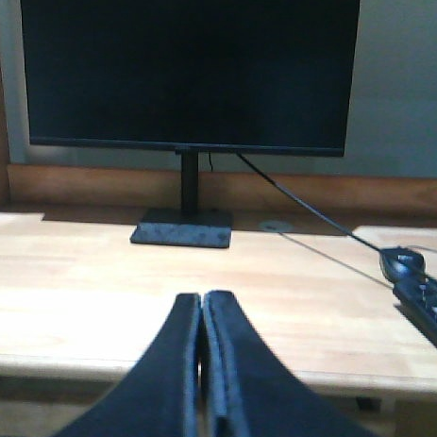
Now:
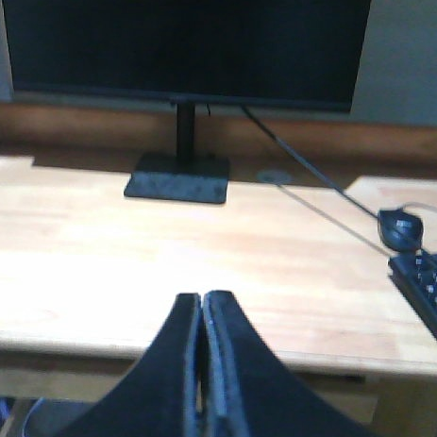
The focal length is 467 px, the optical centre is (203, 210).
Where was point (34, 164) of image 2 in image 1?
[44, 219]
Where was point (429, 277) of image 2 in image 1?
[435, 300]
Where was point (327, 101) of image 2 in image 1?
[321, 147]
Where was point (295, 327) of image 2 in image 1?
[303, 349]
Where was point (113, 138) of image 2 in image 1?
[120, 195]
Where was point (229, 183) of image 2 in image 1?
[233, 231]
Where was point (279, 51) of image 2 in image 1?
[275, 103]
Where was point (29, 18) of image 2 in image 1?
[48, 79]
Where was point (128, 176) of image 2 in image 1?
[135, 226]
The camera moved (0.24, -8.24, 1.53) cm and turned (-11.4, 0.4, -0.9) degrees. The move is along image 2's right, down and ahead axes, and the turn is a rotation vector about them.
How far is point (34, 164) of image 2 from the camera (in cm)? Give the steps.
In image 1: (44, 219)
Lens distortion: small
With the camera's turn undone = (44, 219) rotated by (11.4, -0.4, 0.9) degrees = (38, 122)
Disparity in y = 122 - 164 = -42 px
Pixels from centre = 122 - 210 = -88 px
Depth = (focal length · move down - pixels from centre · move ahead) / disparity = (467 · (-8.24) - (-88) · 1.53) / (-42) = (-3848.08 - (-134.64)) / (-42) = -3713.44 / (-42) = 88.4 cm
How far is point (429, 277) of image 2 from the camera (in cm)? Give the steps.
In image 1: (435, 300)
Lens distortion: small
With the camera's turn undone = (435, 300) rotated by (11.4, -0.4, 0.9) degrees = (426, 209)
Disparity in y = 209 - 277 = -68 px
Pixels from centre = 209 - 210 = -1 px
Depth = (focal length · move down - pixels from centre · move ahead) / disparity = (467 · (-8.24) - (-1) · 1.53) / (-68) = (-3848.08 - (-1.53)) / (-68) = -3846.55 / (-68) = 56.6 cm
